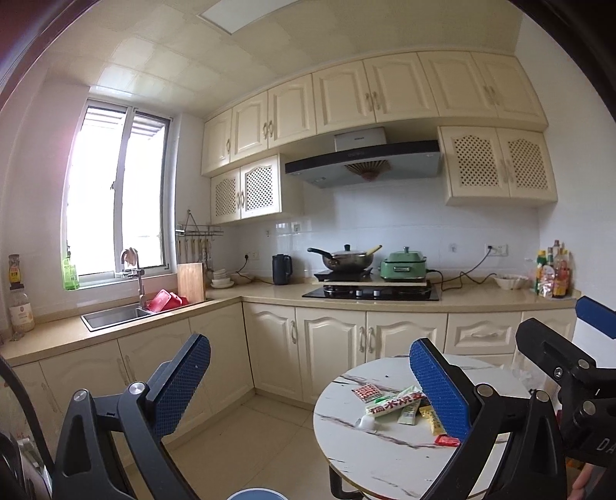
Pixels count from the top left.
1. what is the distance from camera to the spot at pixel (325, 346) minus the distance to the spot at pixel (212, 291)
-1.2 ft
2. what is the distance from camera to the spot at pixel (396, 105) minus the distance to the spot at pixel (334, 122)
-0.6 ft
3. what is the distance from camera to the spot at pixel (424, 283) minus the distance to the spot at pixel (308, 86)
-1.0 ft
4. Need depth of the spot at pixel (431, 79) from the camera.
3.3 ft
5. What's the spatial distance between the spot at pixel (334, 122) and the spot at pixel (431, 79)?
2.4 ft
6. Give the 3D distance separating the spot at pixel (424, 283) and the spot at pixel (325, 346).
2.1 ft
